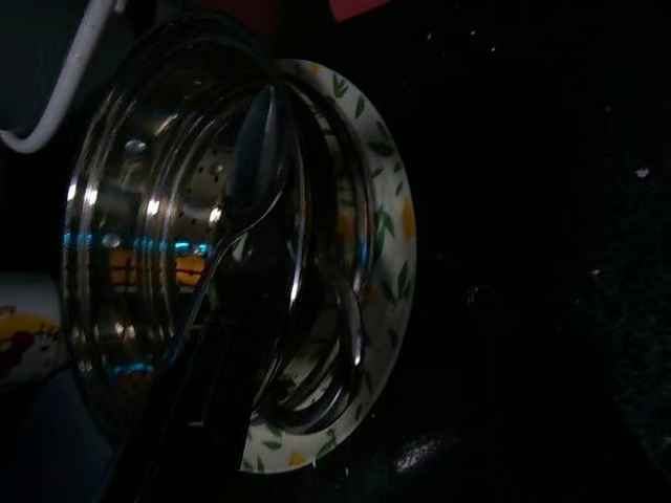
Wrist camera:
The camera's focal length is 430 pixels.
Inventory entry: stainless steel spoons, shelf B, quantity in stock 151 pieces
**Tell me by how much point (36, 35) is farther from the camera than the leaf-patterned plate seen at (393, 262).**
~11.1cm

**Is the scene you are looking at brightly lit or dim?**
The scene is very dim, with only a few bright reflections.

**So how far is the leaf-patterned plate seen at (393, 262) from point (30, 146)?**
~27.9cm

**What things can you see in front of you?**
Shiny metal pot with holes, spoon, leaf-patterned plate, cartoon-decorated cup, white-rimmed container

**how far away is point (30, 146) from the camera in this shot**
~28.5cm

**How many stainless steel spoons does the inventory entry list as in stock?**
151 pieces

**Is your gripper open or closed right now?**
Can't tell from this view

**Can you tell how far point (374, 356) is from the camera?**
~12.0cm

